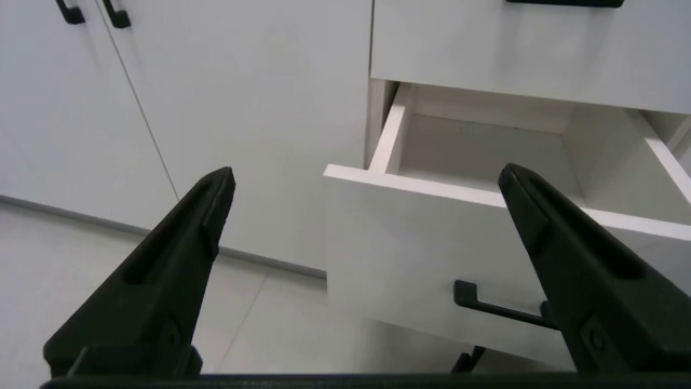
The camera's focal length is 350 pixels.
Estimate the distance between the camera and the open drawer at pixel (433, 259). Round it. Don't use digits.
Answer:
Thirty-one centimetres
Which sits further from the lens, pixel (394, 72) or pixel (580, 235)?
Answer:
Pixel (394, 72)
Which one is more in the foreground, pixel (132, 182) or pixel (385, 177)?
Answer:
Pixel (385, 177)
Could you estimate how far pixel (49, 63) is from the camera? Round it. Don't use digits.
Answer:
Fifty-four centimetres
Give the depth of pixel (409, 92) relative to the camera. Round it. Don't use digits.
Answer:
Forty-eight centimetres
